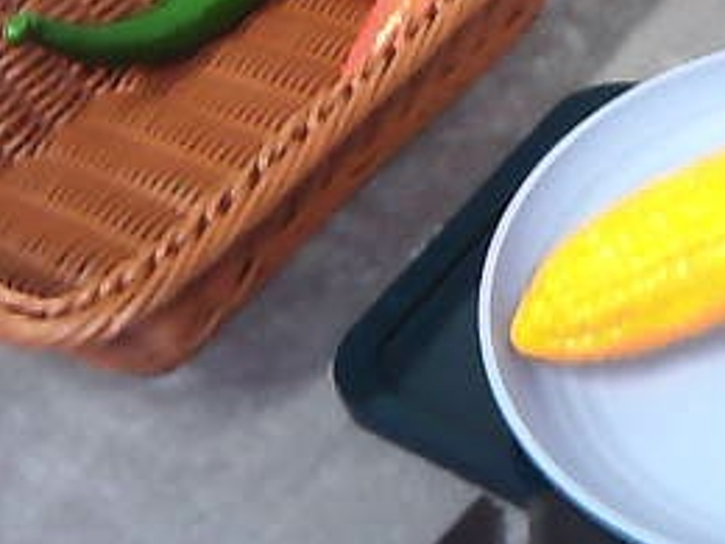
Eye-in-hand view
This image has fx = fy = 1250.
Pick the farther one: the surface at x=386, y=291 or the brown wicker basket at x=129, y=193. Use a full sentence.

Measured from the camera, the farther of the surface at x=386, y=291 and the brown wicker basket at x=129, y=193 is the brown wicker basket at x=129, y=193.

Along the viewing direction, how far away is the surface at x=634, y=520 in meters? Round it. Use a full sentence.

The range from the camera to the surface at x=634, y=520 is 0.30 metres.

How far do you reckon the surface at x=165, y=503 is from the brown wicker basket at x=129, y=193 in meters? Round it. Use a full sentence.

The brown wicker basket at x=129, y=193 lies at a distance from the surface at x=165, y=503 of about 0.14 metres.

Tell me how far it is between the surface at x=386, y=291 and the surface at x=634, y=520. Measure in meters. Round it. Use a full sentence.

The distance separating the surface at x=386, y=291 and the surface at x=634, y=520 is roughly 0.13 metres.

